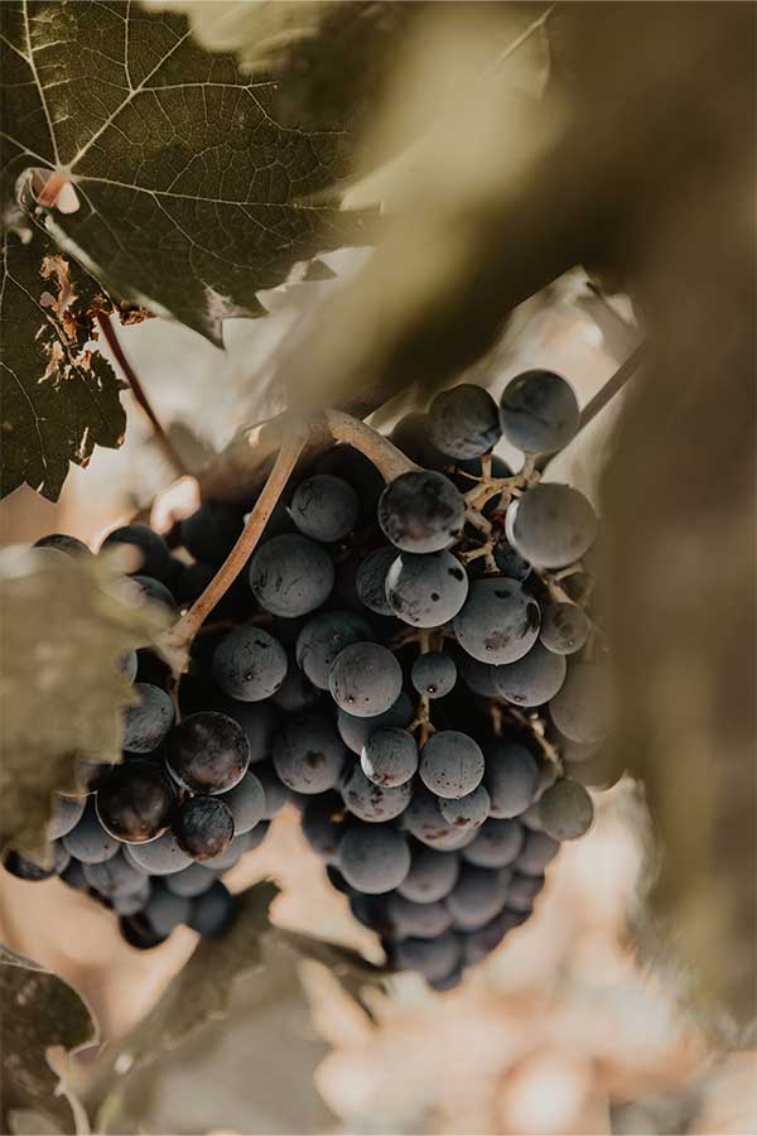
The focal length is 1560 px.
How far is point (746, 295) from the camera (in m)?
0.180
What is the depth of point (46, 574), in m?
0.218
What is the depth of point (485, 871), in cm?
29.7
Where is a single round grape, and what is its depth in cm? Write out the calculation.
Location: (550, 525)
Edge pixels: (505, 519), (596, 532)
Span in the image = sqrt((596 - 505)^2 + (532 - 519)^2) = 92 px
Physical span ≈ 1.3 cm
Distance = focal length * physical span / span in the image = 1560 * 1.3 / 92 = 22.0 cm
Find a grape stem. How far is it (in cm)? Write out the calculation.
Location: (241, 545)
Edge pixels: (176, 664), (307, 427)
Span in the image = sqrt((307 - 176)^2 + (664 - 427)^2) = 271 px
Physical span ≈ 4.3 cm
Distance = focal length * physical span / span in the image = 1560 * 4.3 / 271 = 24.8 cm
